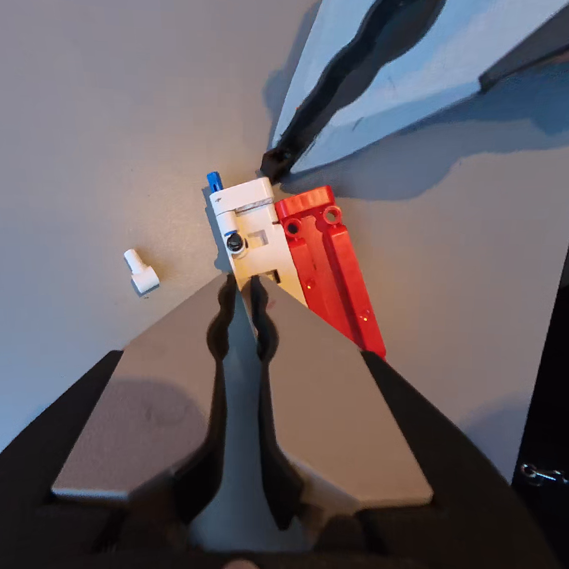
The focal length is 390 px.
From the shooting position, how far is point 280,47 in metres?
0.174

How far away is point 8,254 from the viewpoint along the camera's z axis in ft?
0.424

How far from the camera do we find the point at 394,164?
0.186 meters

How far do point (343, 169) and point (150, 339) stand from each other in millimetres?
119

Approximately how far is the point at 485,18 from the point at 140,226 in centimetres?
12.5

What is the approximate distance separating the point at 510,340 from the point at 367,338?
0.084 metres

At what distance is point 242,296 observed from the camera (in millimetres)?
147

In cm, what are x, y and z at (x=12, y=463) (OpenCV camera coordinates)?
(-4.9, 3.2, 6.2)

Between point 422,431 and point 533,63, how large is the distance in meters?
0.110

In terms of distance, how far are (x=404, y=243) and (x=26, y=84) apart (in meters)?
0.163

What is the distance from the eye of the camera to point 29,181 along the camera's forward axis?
0.443 ft

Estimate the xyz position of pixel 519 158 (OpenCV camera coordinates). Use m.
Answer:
(0.112, -0.060, 0.209)

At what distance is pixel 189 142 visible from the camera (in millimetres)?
156

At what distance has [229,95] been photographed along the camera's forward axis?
16.4 centimetres

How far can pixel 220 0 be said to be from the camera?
168 mm

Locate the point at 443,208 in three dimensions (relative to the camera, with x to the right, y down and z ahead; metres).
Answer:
(0.072, -0.034, 0.191)

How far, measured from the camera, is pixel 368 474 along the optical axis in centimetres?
6.7
